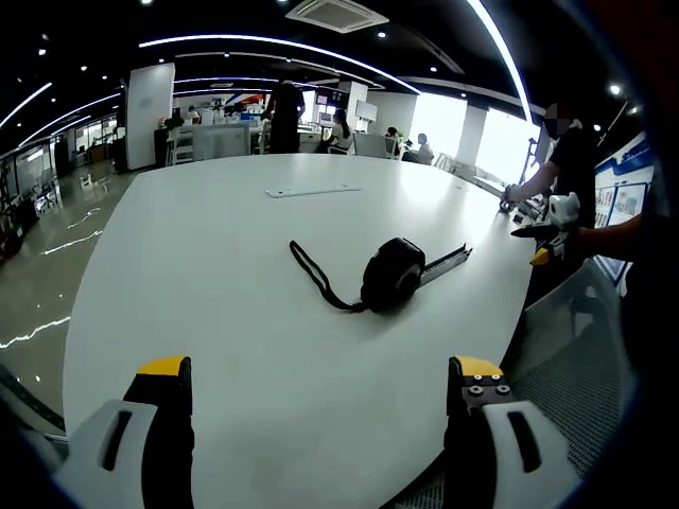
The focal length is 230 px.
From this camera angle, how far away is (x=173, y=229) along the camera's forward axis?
0.360 metres

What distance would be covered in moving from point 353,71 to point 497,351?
22.406 feet

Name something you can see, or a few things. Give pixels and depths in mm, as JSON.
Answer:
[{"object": "tape measure", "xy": [394, 271], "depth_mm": 246}]

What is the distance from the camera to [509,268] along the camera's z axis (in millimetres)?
438

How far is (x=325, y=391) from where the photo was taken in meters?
0.181

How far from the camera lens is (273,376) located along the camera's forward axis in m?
0.186

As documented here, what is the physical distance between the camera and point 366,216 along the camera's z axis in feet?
1.708

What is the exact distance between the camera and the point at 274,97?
2384 mm

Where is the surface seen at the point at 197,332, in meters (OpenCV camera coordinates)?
(-0.145, 0.081, 0.206)

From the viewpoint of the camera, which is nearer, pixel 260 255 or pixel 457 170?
pixel 260 255

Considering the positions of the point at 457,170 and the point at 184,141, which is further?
the point at 457,170

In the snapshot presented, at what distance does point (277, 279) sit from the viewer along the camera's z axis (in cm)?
29.8

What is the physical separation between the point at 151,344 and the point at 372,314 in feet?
0.886

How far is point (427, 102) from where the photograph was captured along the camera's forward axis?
459.1 cm

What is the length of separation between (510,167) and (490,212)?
444.5 centimetres

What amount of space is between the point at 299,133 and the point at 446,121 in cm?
401.4

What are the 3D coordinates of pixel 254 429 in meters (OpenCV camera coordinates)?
(-0.063, 0.143, 0.138)

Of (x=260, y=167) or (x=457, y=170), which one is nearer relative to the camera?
(x=260, y=167)
